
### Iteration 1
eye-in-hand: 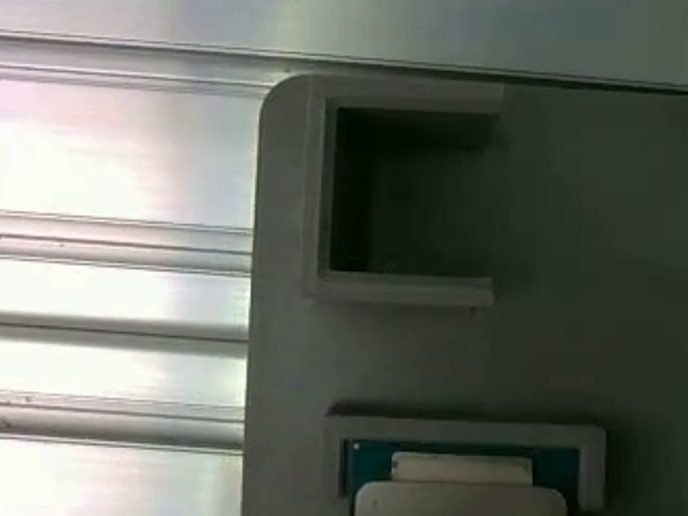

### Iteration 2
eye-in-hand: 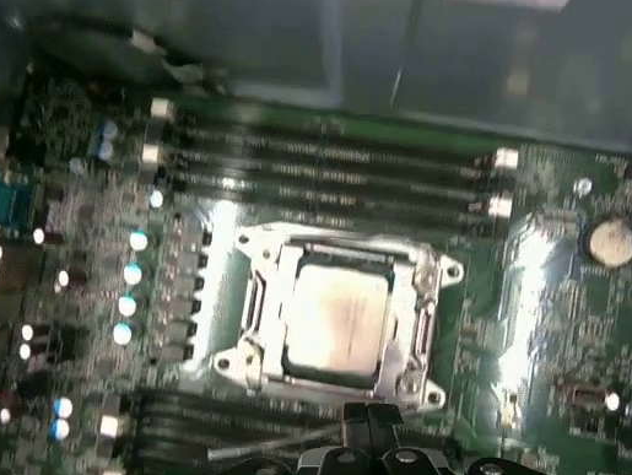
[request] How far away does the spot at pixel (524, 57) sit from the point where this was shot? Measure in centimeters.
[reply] 14.6 cm.
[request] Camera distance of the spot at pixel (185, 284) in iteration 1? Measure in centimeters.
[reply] 18.6 cm.
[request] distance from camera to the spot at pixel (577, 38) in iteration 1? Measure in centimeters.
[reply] 18.1 cm.
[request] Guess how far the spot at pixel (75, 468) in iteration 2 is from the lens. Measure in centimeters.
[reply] 22.2 cm.
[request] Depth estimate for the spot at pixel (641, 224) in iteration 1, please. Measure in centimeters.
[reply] 17.4 cm.
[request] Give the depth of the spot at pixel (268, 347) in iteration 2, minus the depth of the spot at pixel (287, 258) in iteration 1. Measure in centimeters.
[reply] 3.4 cm.
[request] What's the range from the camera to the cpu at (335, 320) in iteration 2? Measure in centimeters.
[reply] 21.0 cm.
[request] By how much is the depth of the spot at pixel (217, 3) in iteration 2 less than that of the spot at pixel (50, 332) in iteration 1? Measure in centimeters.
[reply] 3.6 cm.
